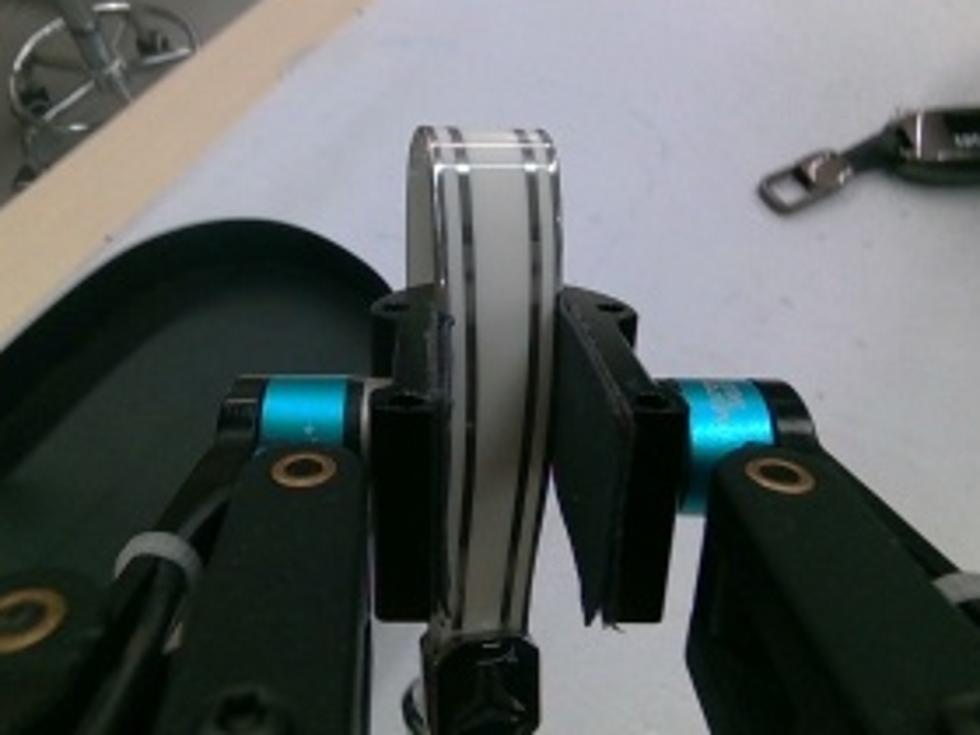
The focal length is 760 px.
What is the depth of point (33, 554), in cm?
27.5
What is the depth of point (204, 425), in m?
0.301
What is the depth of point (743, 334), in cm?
31.2
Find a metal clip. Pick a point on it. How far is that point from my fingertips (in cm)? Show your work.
Where the fingertips would meet: at (488, 365), depth ≈ 11.4 cm
Metal clip: at (824, 169), depth ≈ 34.9 cm
Forward = object depth − fingertip depth = 34.9 − 11.4 = 23.5 cm
Right of the fingertips ≈ 17.5 cm
Down from the fingertips ≈ -7.5 cm
Total distance = √(forward² + right² + down²) = √(23.5² + 17.5² + (-7.5)²) = 30.2 cm
